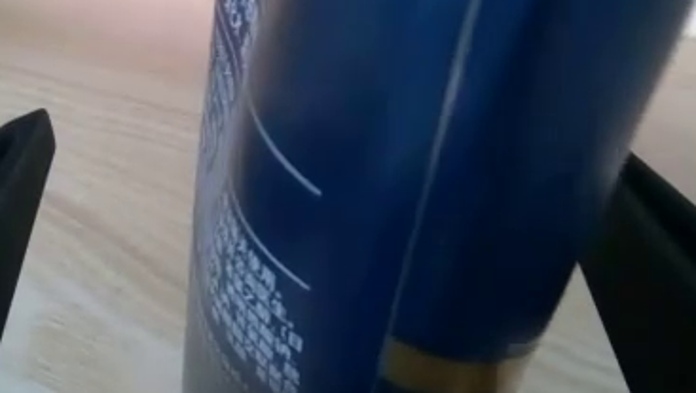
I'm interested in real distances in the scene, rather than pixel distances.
The distance from the point at 110,204 to the point at 653,238 is 6.9 inches.
Between the point at 12,109 and the point at 184,44, the distance is 3.5 inches.
The vector from the point at 640,335 to the point at 579,340 has a length of 4.0 inches.
From the lens, the point at 579,340 is about 7.7 inches away.
Along the camera's viewing axis, the point at 653,238 is 3.8 inches out.
From where the picture was taken, the point at 152,205 is about 8.6 inches away.
